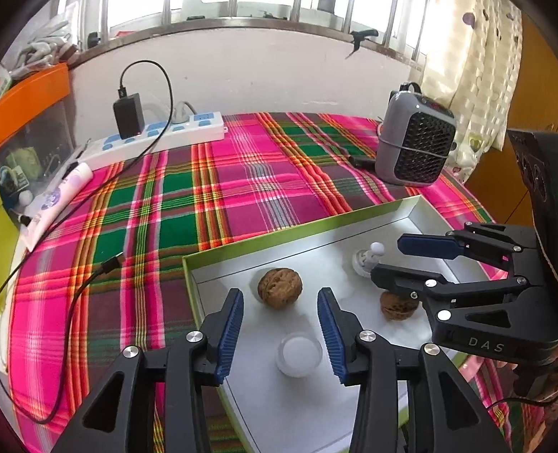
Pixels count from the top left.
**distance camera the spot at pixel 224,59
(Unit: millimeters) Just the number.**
361

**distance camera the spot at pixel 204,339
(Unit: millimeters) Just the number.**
72

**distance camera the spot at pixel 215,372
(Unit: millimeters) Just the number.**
62

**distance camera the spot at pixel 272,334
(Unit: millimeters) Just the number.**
134

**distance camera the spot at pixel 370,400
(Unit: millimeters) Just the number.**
44

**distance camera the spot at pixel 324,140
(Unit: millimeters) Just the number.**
350

